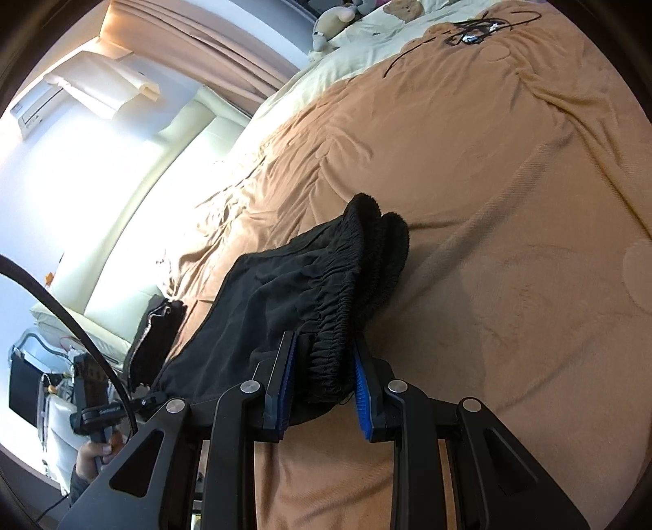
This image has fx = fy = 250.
The point at (x=116, y=333) is how far from the camera, in mm? A rough figure will do.
890 mm.
Quick one: the point at (x=329, y=397) or the point at (x=466, y=408), which is farther out from the camera?
The point at (x=329, y=397).
distance camera the point at (x=327, y=385)
Use mm. A rough figure will do.
103 mm.
Tell me if the point at (x=300, y=365) is nearer to the camera than 200 mm. Write 1 for yes and 0 for no.
1
Now find how far the point at (x=116, y=333) is from the point at (x=460, y=425). Use mm. A rough figure will do.
1317 mm.
Estimate how far from the lens the point at (x=279, y=368) is. Use mm. A rough figure will do.
91 mm.
Let me check the distance from the point at (x=329, y=397) to the point at (x=327, y=385). Use mm. A rough figure will do.
7 mm.
Depth of the point at (x=460, y=425) from the viewer, in mm? A rough figure will do.
63 mm.
